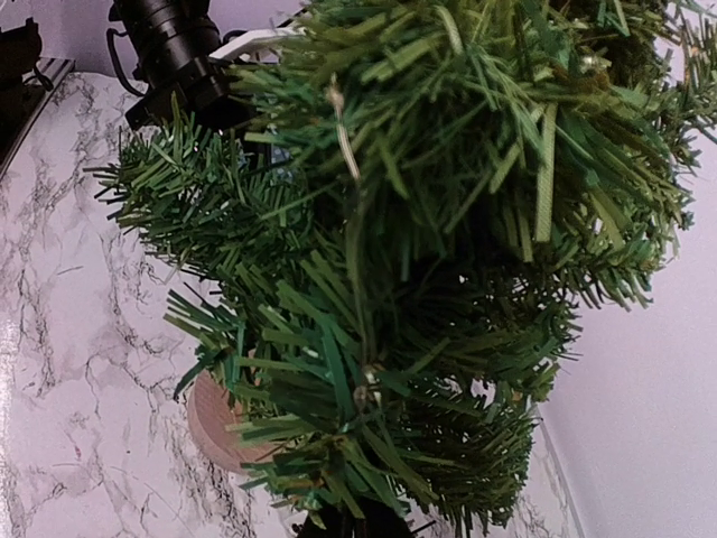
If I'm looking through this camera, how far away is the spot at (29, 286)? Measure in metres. Its depth is about 0.278 metres.
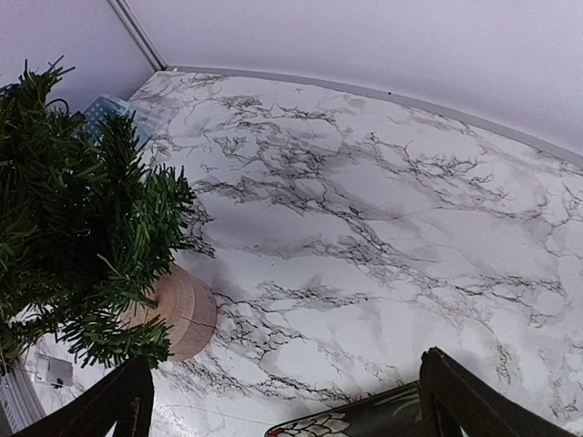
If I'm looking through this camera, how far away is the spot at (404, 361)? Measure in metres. Its depth is about 0.257 metres.
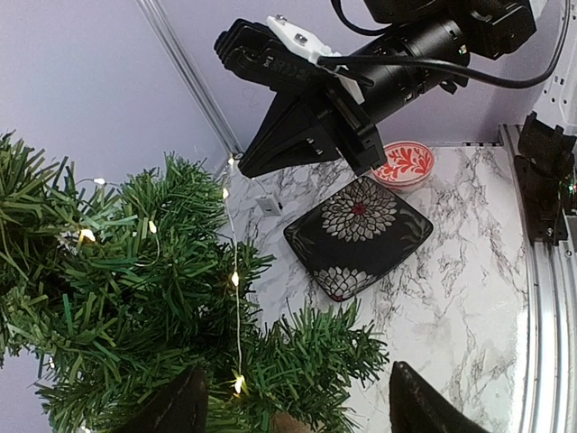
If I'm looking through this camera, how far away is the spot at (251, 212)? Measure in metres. Its depth is about 0.649 metres.
